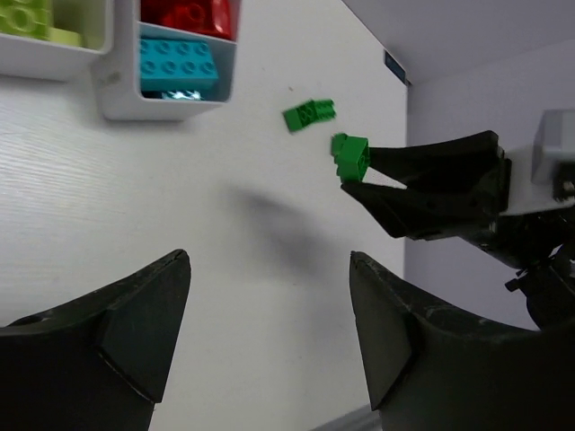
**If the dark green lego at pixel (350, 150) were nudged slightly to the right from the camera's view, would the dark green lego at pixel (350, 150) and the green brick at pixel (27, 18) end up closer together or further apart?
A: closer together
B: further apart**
B

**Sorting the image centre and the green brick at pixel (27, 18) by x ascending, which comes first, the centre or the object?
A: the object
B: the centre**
A

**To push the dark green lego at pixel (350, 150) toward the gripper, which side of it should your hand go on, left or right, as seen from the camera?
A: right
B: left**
A

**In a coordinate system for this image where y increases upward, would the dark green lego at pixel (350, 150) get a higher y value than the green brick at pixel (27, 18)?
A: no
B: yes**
A

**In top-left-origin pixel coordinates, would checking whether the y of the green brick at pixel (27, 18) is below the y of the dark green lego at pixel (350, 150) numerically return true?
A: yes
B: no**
A

